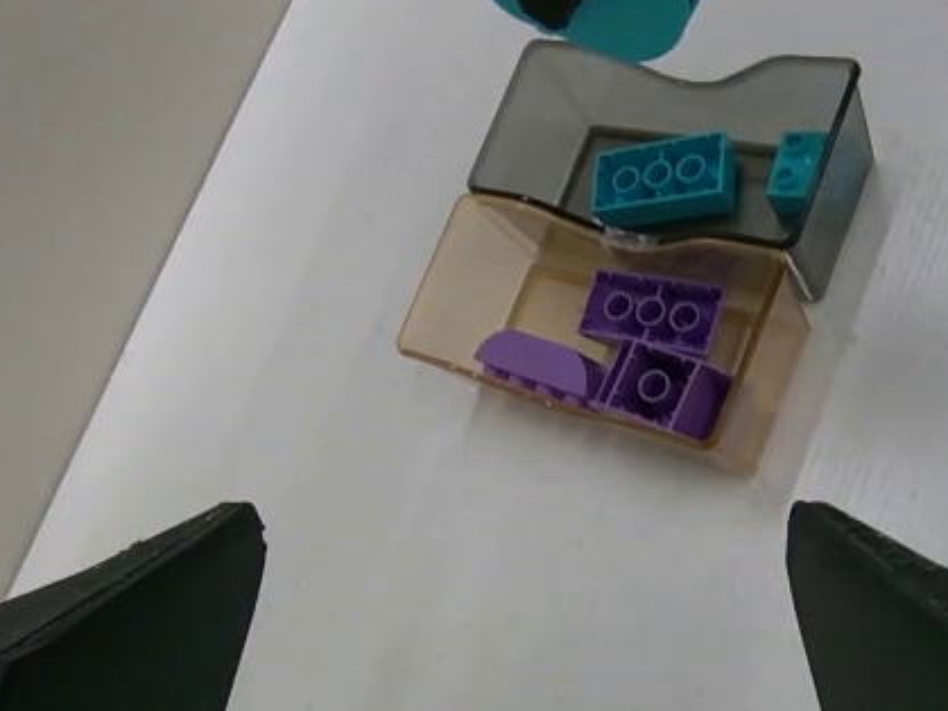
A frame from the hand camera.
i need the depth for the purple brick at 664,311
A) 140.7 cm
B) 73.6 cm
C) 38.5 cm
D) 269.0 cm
C) 38.5 cm
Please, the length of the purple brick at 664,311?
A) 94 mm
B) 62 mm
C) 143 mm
B) 62 mm
